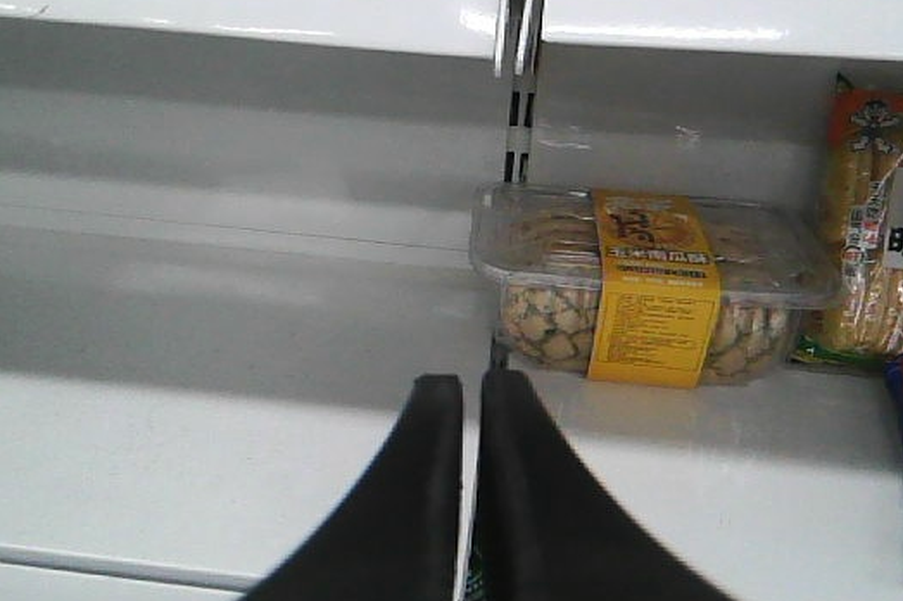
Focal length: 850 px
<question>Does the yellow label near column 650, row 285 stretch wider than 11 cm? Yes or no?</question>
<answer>no</answer>
